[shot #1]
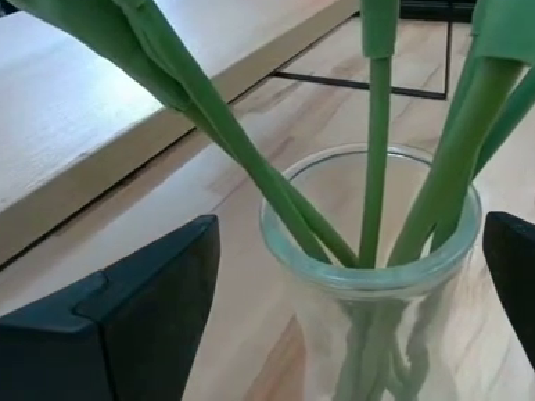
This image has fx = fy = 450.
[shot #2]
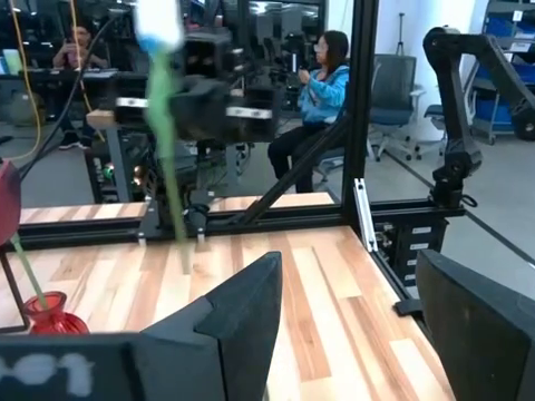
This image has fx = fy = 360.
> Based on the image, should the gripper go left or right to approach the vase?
Left
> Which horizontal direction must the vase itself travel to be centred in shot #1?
Left
